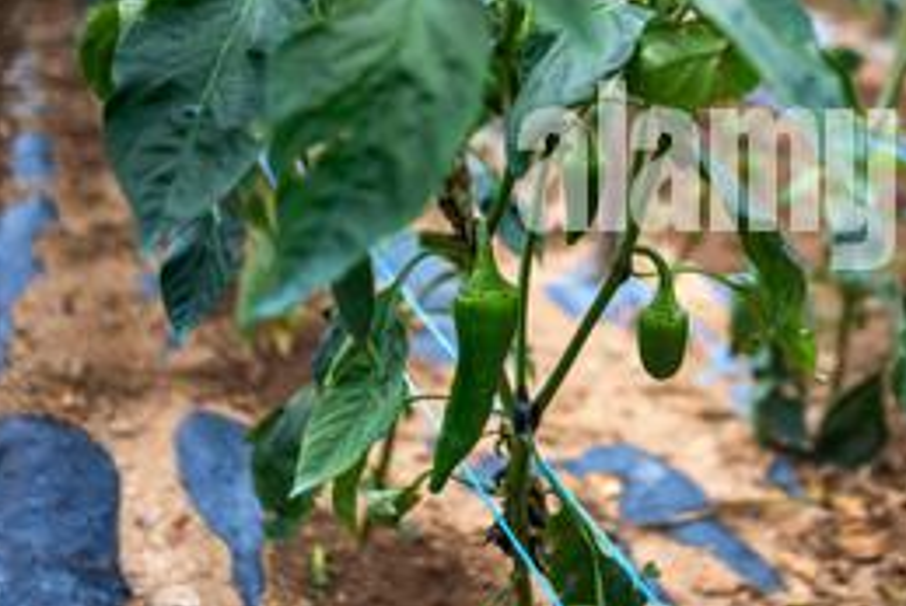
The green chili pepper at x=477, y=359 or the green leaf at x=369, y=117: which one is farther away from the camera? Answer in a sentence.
In terms of distance to the camera, between the green chili pepper at x=477, y=359 and the green leaf at x=369, y=117 the larger belongs to the green chili pepper.
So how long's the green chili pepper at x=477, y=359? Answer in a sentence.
The object referred to as the green chili pepper at x=477, y=359 is roughly 4.3 in long.
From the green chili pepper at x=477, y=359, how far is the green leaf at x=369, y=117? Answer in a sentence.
The actual distance between the green chili pepper at x=477, y=359 and the green leaf at x=369, y=117 is close to 6.3 in.
